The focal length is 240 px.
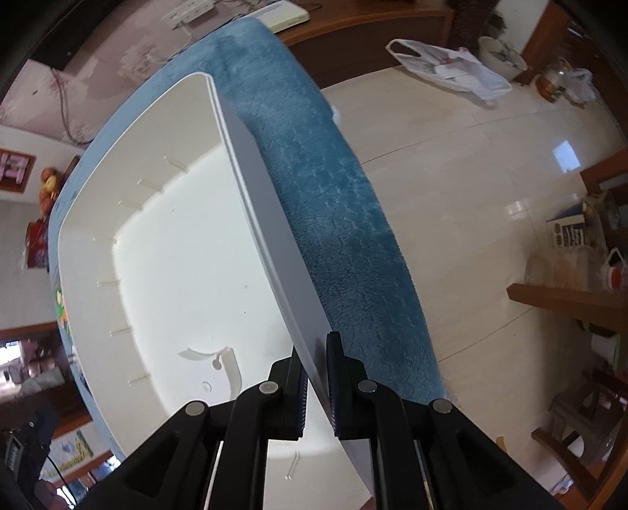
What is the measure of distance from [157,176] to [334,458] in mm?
305

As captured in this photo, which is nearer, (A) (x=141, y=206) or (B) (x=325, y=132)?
(B) (x=325, y=132)

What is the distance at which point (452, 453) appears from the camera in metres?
0.046

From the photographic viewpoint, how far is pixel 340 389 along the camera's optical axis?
0.264 feet

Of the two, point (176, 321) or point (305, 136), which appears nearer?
point (305, 136)

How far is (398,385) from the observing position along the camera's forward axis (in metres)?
0.166

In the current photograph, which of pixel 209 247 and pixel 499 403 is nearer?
pixel 209 247

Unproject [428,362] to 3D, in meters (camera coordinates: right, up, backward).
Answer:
(0.085, -0.065, -0.163)

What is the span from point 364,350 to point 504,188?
0.983 metres

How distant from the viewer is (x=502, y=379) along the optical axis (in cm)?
72.4

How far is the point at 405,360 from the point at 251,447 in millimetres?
142

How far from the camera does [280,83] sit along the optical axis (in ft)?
0.580

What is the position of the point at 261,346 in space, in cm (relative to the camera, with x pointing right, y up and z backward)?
(-4.6, -5.6, -18.7)

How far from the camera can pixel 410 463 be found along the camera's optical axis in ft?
0.150

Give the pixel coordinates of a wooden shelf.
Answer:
[568,302]

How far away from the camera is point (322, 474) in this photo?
153 mm

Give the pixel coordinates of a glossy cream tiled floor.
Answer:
(490, 165)

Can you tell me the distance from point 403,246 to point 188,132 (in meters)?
0.767

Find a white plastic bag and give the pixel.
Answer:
(451, 70)

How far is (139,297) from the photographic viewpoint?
8.49 inches
